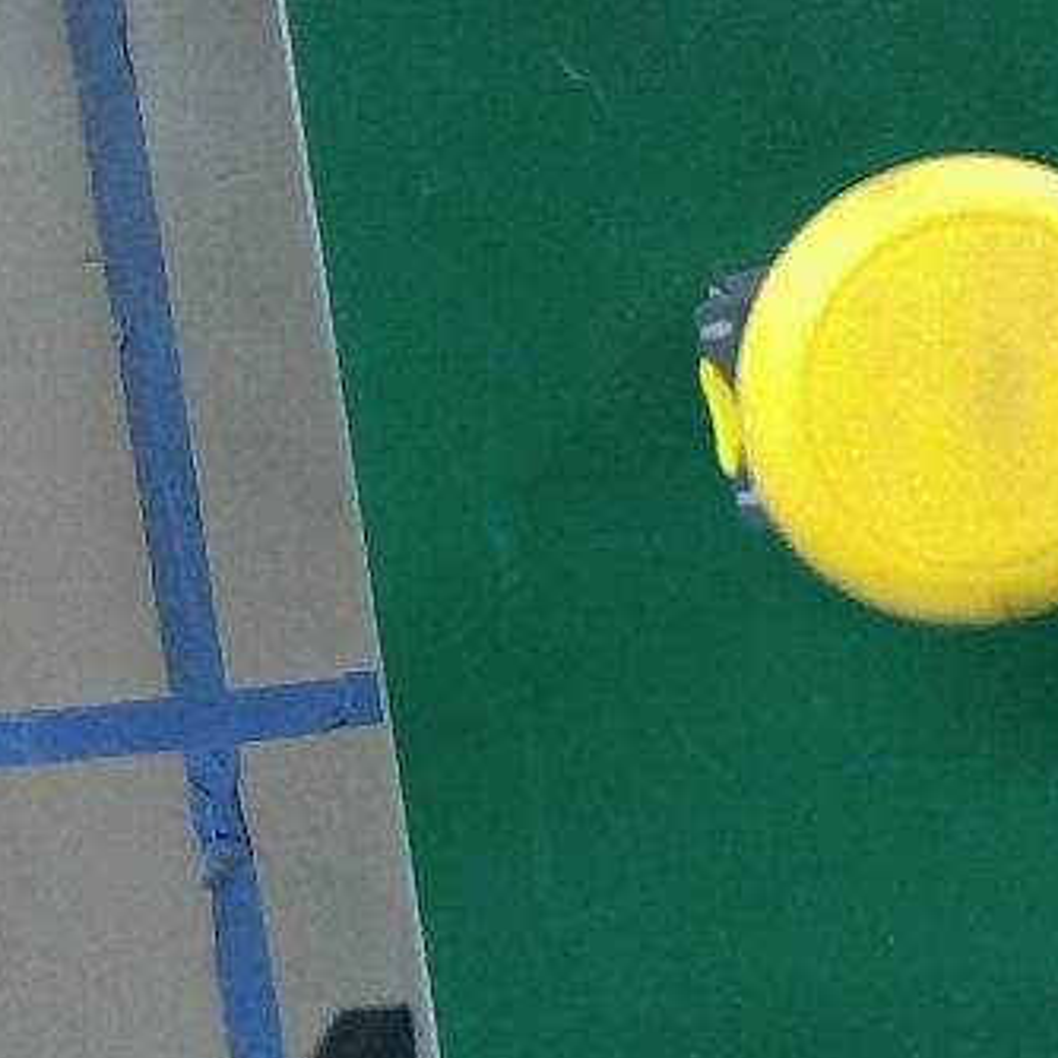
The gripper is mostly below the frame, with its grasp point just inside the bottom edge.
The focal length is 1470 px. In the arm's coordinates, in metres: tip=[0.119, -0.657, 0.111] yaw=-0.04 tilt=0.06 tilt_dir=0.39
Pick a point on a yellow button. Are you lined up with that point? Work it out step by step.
Yellow button: pixel (970, 350)
Where the gripper would land: (819, 903)
Error right in the picture ~ 0.009 m
Error up in the picture ~ 0.072 m
Picture right, in the arm's axes = (cos(yaw), sin(yaw)) = (cos(-0.04), sin(-0.04)) = (0.999, -0.040)
Picture up, in the arm's axes = (-sin(yaw), cos(yaw)) = (0.040, 0.999)
Move = error right * picture right + error up * picture up = 0.009 * (0.999, -0.040) + 0.072 * (0.040, 0.999) = (0.012, 0.072) m
New position = tip + move = (0.119, -0.657) + (0.012, 0.072) = (0.131, -0.585) m
Length of the move = sqrt(0.012**2 + 0.072**2) = 0.073 m
Lined up (within 0.02 m)? 0.073 >= 0.02, so no
